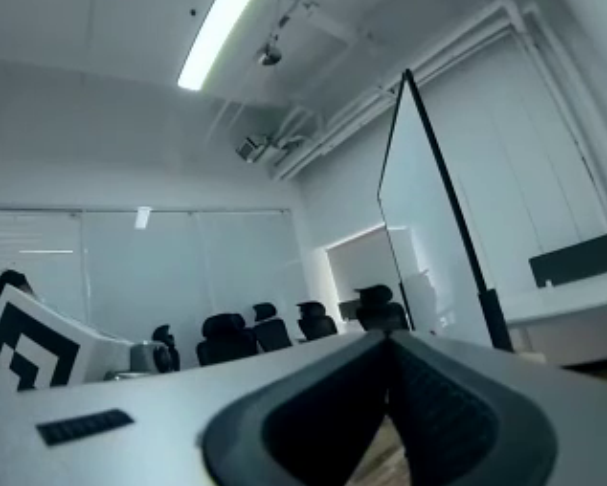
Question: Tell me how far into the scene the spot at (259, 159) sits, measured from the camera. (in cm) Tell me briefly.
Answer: The camera is separated from the spot at (259, 159) by 383cm.

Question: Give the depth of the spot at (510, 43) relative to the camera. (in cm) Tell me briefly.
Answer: The estimated depth of the spot at (510, 43) from the camera is 153cm.

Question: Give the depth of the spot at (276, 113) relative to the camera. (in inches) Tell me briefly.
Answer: The camera sees the spot at (276, 113) at a depth of 161in.

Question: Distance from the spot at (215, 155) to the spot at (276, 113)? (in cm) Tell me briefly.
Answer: The distance of the spot at (276, 113) from the spot at (215, 155) is about 118cm.

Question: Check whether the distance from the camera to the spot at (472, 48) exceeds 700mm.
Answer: Yes.

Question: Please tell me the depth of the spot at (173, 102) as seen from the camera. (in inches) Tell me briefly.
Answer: The z-distance from the camera to the spot at (173, 102) is 133in.

